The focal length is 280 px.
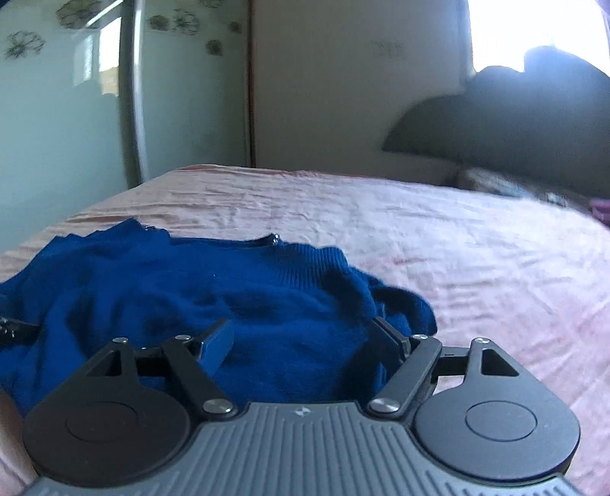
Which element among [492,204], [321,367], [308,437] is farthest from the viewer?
[492,204]

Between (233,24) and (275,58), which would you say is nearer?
(233,24)

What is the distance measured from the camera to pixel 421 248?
1.092 ft

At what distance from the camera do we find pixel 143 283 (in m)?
0.173

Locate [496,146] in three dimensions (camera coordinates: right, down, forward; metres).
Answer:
(0.948, -0.530, 1.086)

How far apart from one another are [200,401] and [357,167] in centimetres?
148.2

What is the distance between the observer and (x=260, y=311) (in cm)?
16.8

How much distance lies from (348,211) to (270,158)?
125.4cm

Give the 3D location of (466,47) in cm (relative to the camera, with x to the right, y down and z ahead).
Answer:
(80.6, -102.3, 95.1)

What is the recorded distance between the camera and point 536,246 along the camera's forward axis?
0.333 m

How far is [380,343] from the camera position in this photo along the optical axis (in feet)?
0.371

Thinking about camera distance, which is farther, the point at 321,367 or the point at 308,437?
the point at 321,367

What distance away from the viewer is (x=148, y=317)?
0.147 meters

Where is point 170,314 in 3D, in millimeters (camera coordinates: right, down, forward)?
(-76, 35, 150)

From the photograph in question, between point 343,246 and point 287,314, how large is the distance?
18.4cm

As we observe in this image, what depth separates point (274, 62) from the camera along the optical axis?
4.278ft

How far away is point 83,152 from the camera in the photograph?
0.670 m

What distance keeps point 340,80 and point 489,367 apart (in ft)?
4.929

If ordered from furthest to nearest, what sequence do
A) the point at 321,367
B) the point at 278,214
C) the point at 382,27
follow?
the point at 382,27
the point at 278,214
the point at 321,367

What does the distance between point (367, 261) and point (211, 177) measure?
49.0 cm

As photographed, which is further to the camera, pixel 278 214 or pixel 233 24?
pixel 233 24

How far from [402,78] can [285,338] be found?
1.436 metres

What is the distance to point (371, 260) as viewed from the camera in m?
0.309
